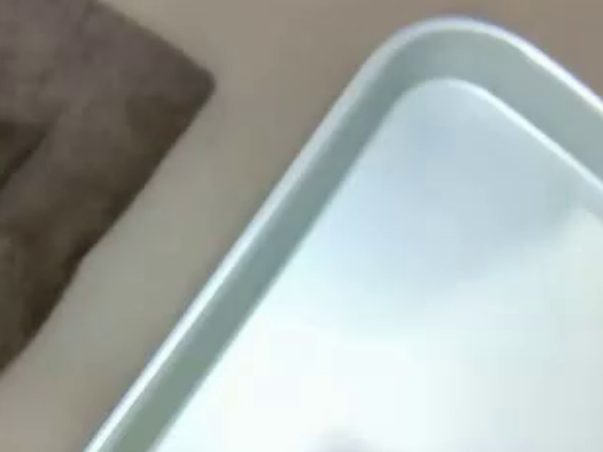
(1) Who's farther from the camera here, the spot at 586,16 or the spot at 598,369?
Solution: the spot at 586,16
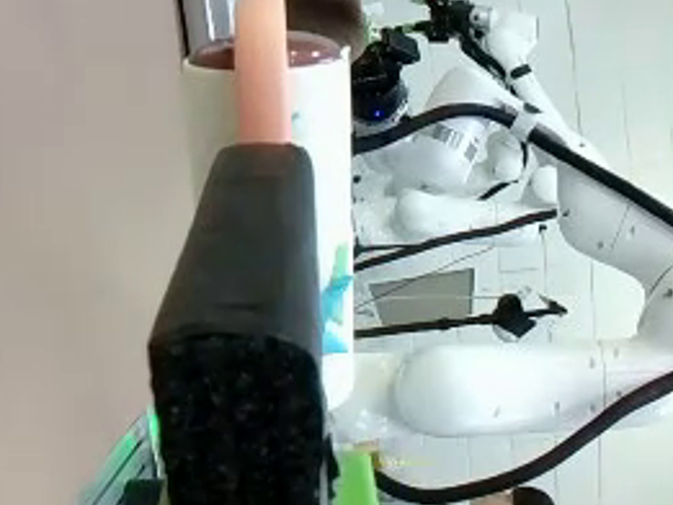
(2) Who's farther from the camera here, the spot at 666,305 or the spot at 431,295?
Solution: the spot at 431,295
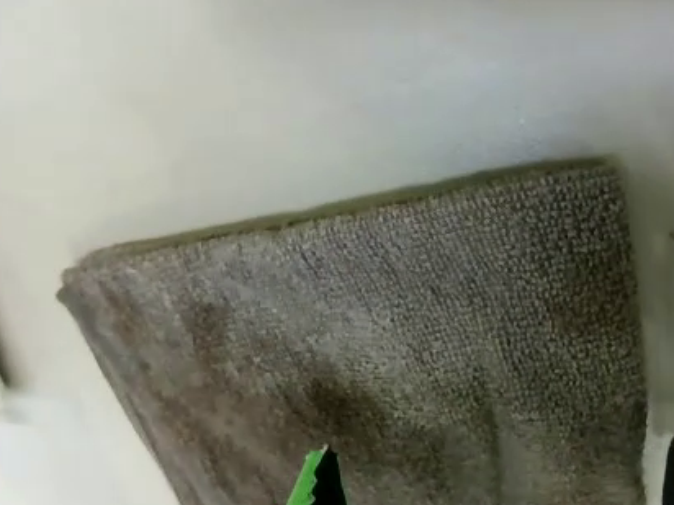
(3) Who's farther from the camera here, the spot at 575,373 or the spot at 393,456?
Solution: the spot at 393,456
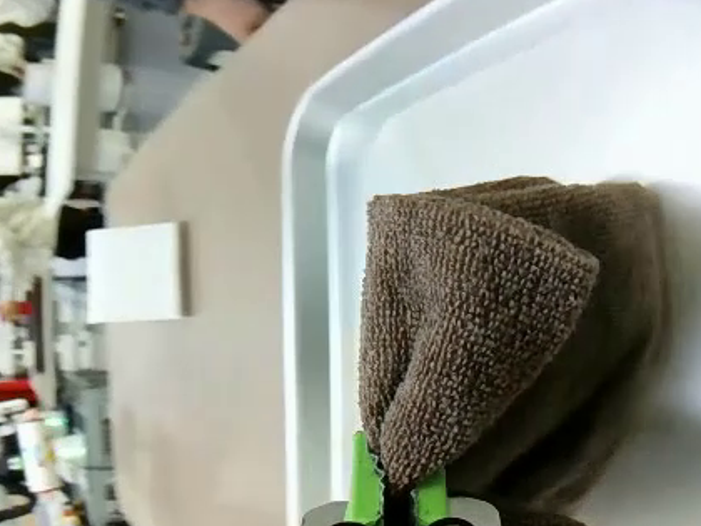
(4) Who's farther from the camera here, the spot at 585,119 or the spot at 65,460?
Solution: the spot at 65,460
